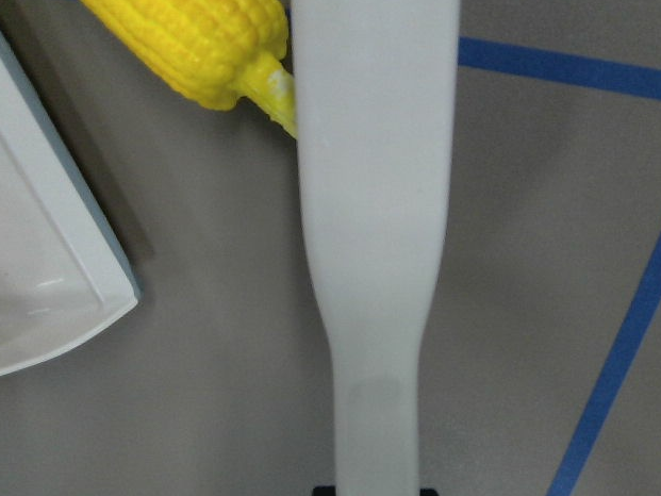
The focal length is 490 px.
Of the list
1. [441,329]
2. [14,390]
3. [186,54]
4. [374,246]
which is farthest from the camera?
[14,390]

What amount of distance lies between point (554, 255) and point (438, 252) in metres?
0.104

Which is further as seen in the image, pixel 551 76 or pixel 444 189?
pixel 551 76

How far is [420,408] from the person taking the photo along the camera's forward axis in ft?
0.786

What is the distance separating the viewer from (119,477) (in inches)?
11.94

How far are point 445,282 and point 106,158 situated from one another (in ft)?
0.549

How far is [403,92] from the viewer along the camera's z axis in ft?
0.356

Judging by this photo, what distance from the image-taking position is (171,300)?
0.252 m

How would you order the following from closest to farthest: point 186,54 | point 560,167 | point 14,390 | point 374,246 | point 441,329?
point 374,246
point 186,54
point 560,167
point 441,329
point 14,390

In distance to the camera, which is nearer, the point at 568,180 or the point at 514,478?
the point at 568,180

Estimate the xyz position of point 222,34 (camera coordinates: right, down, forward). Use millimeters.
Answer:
(-35, -70, 161)

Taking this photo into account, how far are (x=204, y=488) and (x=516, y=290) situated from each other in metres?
0.213

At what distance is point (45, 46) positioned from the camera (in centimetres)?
22.2

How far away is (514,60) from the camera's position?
0.182 m

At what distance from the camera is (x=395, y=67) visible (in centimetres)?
10.7

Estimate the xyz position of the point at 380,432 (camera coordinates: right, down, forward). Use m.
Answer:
(0.013, 0.048, 0.127)

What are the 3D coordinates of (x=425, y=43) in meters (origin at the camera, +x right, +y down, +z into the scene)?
(0.021, -0.045, 0.107)

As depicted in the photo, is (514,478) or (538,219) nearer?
(538,219)

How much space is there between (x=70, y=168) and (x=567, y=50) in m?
0.218

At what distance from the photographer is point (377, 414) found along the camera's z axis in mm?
126

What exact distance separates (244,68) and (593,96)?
0.127 metres

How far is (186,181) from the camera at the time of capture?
22.8 centimetres

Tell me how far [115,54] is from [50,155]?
56 mm
